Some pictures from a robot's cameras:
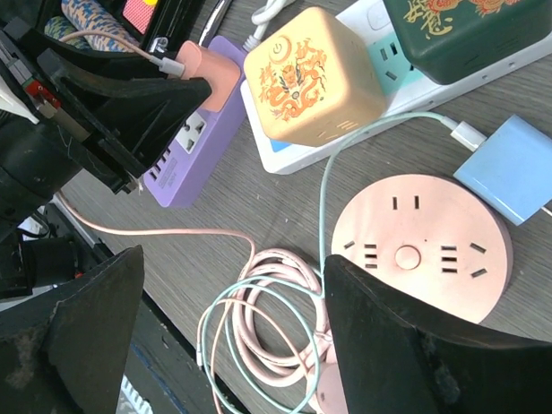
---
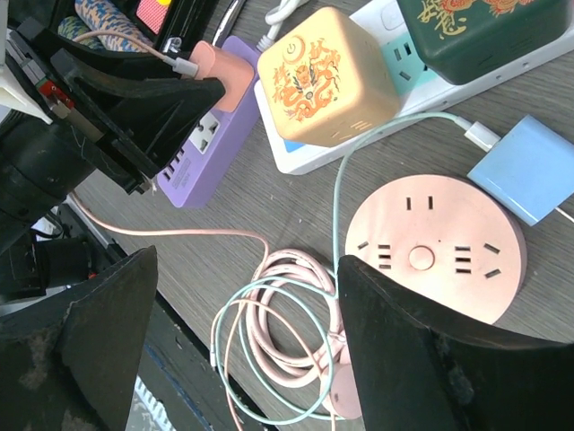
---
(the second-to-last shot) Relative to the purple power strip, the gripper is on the right.
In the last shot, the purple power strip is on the left.
